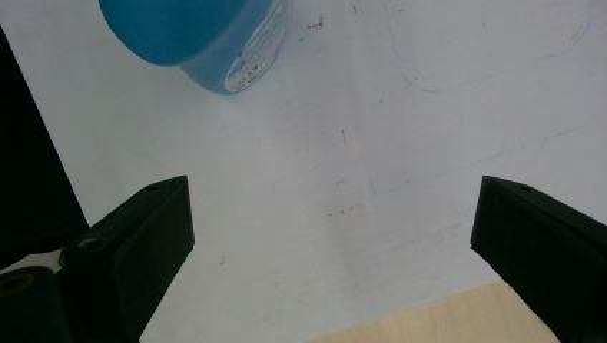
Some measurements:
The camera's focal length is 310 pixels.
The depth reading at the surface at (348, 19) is 0.257m.
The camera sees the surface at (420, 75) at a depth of 0.269m.
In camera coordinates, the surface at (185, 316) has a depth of 0.297m.
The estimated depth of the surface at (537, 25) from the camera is 0.267m.
